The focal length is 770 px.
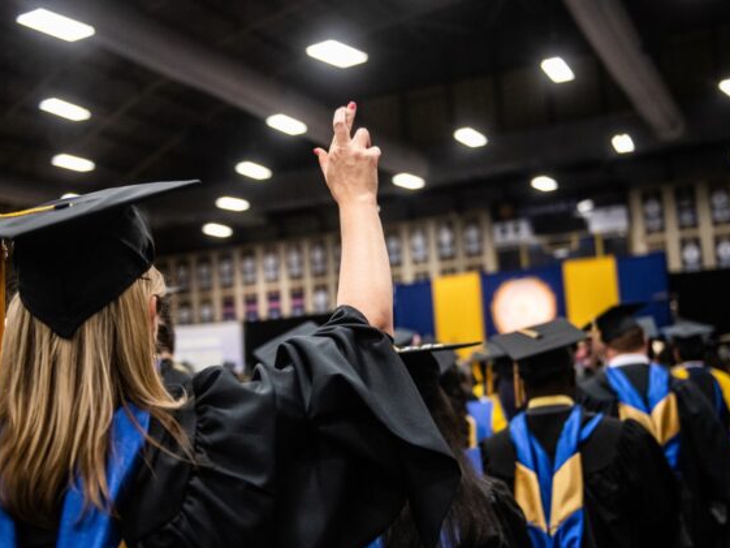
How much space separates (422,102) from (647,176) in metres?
5.01

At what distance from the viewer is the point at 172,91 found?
15.5 metres

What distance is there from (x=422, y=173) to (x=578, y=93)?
11.4 ft

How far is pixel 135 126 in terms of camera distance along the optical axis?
53.0 ft

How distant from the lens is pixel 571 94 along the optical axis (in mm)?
15532

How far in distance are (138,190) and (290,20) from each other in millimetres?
13009

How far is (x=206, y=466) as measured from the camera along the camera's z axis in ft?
3.68

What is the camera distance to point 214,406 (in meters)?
1.18

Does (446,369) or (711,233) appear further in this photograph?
(711,233)

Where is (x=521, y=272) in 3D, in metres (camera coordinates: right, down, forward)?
(2.75, -0.02, 13.66)

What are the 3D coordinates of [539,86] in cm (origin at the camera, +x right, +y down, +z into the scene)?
(356, -382, 1586)

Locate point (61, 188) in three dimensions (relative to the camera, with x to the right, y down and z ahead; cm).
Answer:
(-612, -173, 1567)

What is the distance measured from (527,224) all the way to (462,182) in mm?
1736

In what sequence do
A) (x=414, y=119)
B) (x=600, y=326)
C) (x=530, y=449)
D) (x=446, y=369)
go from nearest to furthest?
(x=530, y=449)
(x=446, y=369)
(x=600, y=326)
(x=414, y=119)

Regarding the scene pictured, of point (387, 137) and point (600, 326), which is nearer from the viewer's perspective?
point (600, 326)

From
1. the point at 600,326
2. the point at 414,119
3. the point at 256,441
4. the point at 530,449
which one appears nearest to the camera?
the point at 256,441

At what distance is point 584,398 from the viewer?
4.44 m

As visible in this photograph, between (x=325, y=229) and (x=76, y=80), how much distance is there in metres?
7.15

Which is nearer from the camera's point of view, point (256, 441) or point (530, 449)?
point (256, 441)

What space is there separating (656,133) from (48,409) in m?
13.9

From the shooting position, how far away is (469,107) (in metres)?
16.6

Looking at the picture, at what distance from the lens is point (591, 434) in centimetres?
301

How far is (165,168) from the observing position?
714 inches
